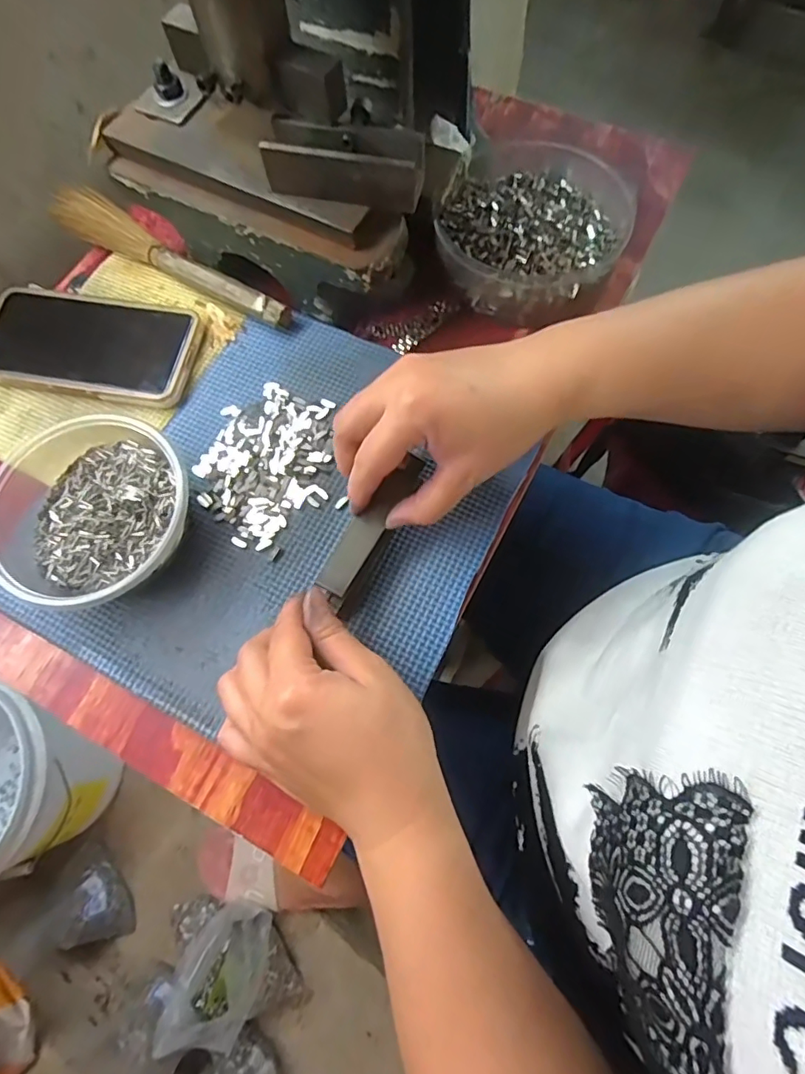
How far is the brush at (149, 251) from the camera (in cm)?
40.5
